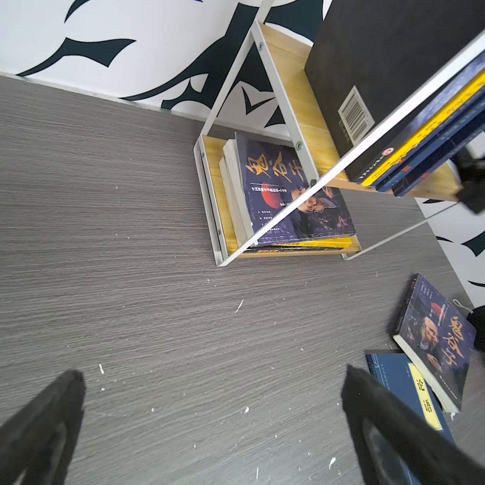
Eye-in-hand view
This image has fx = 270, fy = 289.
how far the navy book at pixel (273, 177) from gripper fingers
Measure in centimeters. Return JSON.
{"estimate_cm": 33.7}

